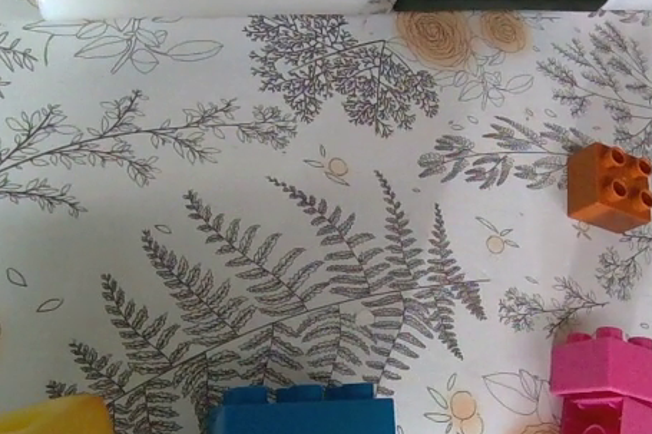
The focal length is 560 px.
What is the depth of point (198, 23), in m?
0.211
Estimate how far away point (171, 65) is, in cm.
20.1
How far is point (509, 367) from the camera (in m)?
0.217
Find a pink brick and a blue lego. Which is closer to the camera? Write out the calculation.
Pink brick: at (606, 364), depth ≈ 19.8 cm
Blue lego: at (320, 431), depth ≈ 15.0 cm
Comparison: 15.0 < 19.8
Closer to the camera: blue lego
